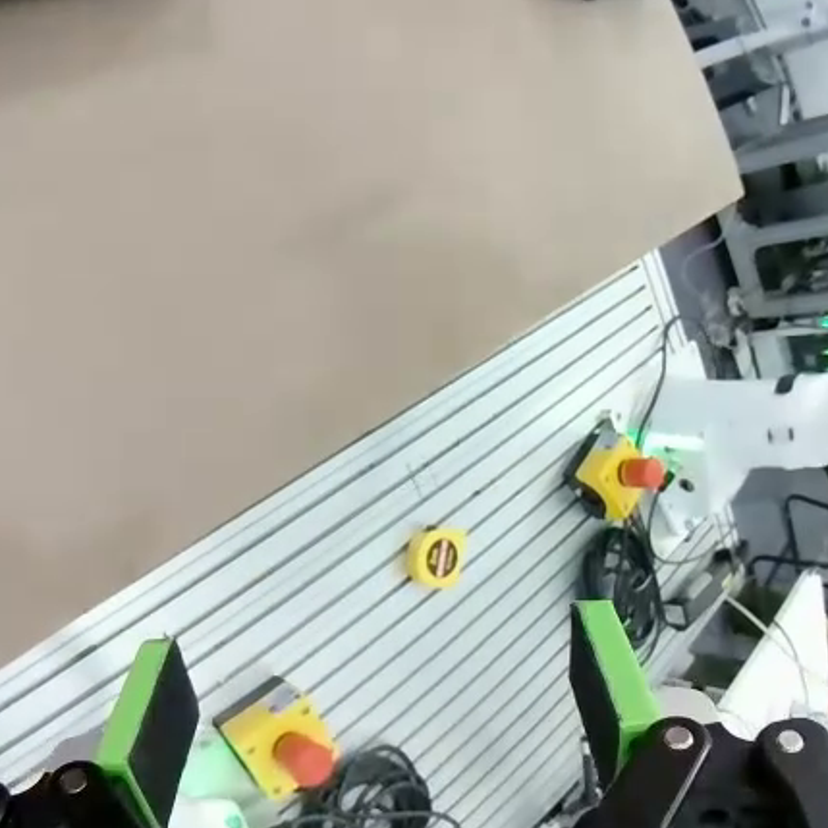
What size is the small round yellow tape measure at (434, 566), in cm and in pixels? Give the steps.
Actual size: about 5.7 cm
Opposite edges: (433, 587), (438, 530)
Apparent size = sqrt((438 - 433)^2 + (587 - 530)^2) = 57 px
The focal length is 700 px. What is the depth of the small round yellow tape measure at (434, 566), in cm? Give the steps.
Depth = focal length * actual size / apparent size = 700 * 5.7 / 57 = 70.0 cm
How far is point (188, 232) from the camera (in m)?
0.421
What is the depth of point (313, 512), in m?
0.635
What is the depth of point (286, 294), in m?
0.461
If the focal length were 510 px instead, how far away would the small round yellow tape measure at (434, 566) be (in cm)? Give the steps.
Depth = focal length * actual size / apparent size = 510 * 5.7 / 57 = 51.0 cm
